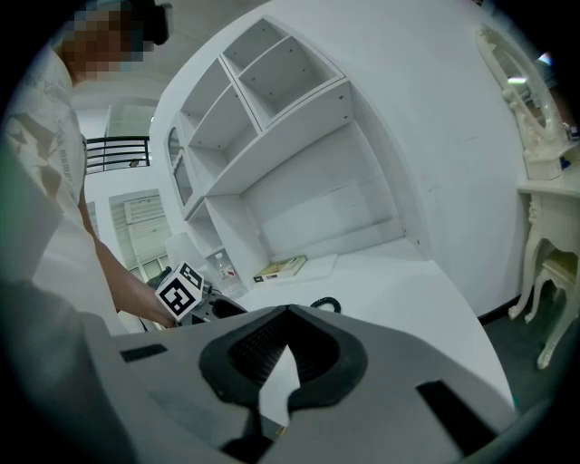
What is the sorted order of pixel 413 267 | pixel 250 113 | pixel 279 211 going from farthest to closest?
pixel 279 211 > pixel 250 113 > pixel 413 267

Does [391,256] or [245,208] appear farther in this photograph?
[245,208]

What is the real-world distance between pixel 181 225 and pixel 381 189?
1738 millimetres

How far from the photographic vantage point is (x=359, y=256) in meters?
0.475

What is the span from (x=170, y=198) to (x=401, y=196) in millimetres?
1989

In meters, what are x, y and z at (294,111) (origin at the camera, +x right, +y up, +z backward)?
(0.008, 0.332, -0.303)

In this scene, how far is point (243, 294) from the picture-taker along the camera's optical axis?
589 millimetres

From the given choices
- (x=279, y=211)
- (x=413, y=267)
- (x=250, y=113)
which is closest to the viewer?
(x=413, y=267)

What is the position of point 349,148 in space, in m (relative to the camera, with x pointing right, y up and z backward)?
(0.235, 0.342, -0.476)

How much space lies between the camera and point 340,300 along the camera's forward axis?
30.5 centimetres

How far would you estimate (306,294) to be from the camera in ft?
1.290

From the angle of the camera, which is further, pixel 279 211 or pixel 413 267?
pixel 279 211

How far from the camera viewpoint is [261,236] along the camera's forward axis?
2.568 feet

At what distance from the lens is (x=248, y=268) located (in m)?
0.656

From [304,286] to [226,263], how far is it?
1.220 ft

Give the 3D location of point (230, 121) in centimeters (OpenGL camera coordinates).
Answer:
(-30.1, 55.6, -54.0)

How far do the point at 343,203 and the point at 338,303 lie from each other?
0.402 metres

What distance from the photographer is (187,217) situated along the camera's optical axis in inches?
26.63

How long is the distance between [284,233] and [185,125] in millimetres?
832

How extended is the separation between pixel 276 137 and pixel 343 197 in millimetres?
344

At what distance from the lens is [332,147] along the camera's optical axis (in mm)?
503

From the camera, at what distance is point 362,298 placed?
0.273 metres

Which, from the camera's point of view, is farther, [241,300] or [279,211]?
[279,211]
